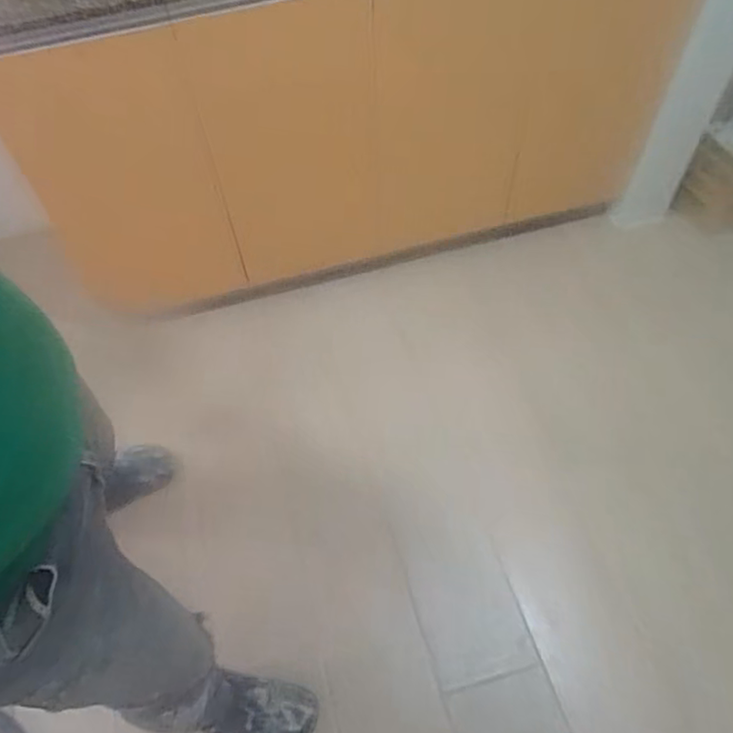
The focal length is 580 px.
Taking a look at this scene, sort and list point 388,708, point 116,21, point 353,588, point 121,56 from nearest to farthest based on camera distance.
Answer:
point 116,21, point 121,56, point 388,708, point 353,588

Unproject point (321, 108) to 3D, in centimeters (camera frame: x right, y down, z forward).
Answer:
(-9.7, -55.7, 119.3)

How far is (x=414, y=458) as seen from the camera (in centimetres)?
148.5

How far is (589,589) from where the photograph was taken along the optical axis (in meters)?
1.282

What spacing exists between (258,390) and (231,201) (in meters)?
0.498

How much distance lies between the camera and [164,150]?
125.2 centimetres

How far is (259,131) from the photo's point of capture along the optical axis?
4.049 ft

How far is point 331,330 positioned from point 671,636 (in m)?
0.991

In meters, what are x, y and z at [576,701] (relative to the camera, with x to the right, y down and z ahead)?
(0.371, 0.589, 1.145)

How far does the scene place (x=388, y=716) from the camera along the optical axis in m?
1.193

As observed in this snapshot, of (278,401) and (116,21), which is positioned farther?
(278,401)

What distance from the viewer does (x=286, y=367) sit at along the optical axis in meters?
1.566

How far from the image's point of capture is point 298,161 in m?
1.288

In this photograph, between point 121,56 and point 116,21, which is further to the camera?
point 121,56

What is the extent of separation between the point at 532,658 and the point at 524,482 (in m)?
0.363

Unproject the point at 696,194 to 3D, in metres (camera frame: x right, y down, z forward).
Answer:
(0.909, -0.486, 1.631)

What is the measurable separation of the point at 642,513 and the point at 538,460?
235 mm

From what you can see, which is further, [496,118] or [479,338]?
[479,338]

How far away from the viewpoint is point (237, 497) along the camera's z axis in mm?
1447

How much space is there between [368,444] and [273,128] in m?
0.798

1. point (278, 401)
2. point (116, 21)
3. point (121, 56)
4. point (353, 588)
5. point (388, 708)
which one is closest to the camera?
point (116, 21)

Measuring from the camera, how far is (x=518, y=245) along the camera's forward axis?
172.4cm

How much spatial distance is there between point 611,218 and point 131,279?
1359 millimetres
